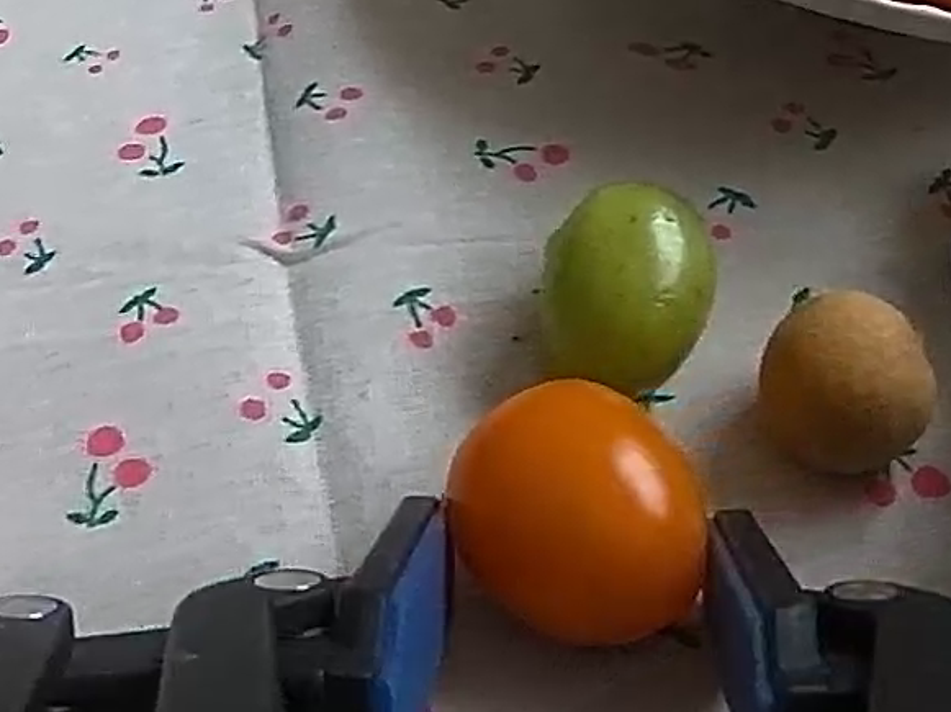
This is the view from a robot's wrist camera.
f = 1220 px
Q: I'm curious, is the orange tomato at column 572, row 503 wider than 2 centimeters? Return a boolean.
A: true
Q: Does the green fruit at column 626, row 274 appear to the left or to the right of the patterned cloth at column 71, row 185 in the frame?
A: right
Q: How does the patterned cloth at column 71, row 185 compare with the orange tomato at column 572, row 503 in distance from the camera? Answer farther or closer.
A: farther
